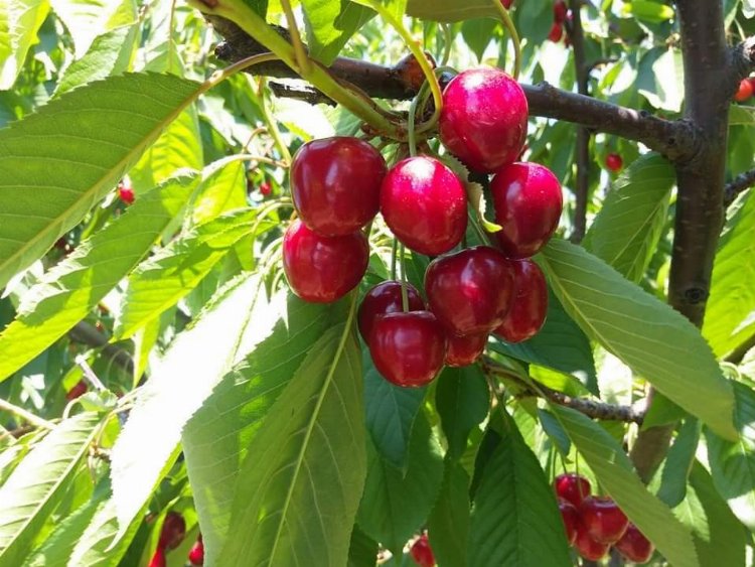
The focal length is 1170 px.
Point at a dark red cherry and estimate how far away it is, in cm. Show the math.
Location: (483, 119)
Endpoints: (480, 67), (487, 172)
Span in pixels = sqrt((487 - 480)^2 + (172 - 67)^2) = 105 px
Real span: about 2.7 cm
Depth = focal length * real span / span in pixels = 1170 * 2.7 / 105 = 30.1 cm
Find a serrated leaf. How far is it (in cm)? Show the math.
Location: (641, 333)
Endpoints: (547, 247), (734, 430)
Span in pixels = sqrt((734 - 547)^2 + (430 - 247)^2) = 262 px
Real span: about 6.9 cm
Depth = focal length * real span / span in pixels = 1170 * 6.9 / 262 = 30.8 cm
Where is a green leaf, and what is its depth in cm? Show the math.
Location: (181, 391)
Endpoints: (119, 536), (254, 278)
Span in pixels = sqrt((254 - 119)^2 + (536 - 278)^2) = 291 px
Real span: about 7.9 cm
Depth = focal length * real span / span in pixels = 1170 * 7.9 / 291 = 31.8 cm
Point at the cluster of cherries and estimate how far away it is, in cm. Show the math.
Location: (428, 231)
Endpoints: (361, 333), (524, 98)
Span in pixels = sqrt((524 - 361)^2 + (333 - 98)^2) = 286 px
Real span: about 7.4 cm
Depth = focal length * real span / span in pixels = 1170 * 7.4 / 286 = 30.3 cm
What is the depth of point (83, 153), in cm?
30.0
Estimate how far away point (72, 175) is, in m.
0.30
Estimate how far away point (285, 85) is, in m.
0.33
